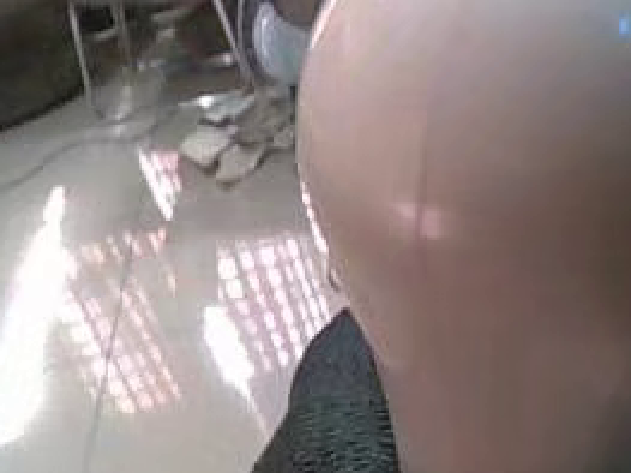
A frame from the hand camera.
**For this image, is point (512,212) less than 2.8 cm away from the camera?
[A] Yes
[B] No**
B

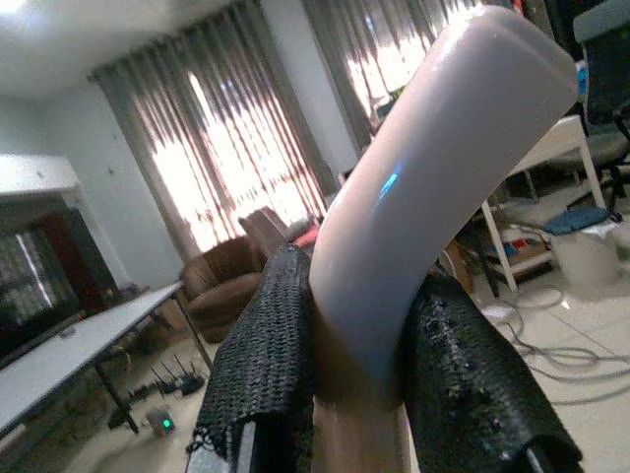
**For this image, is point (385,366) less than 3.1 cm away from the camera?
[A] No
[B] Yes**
A

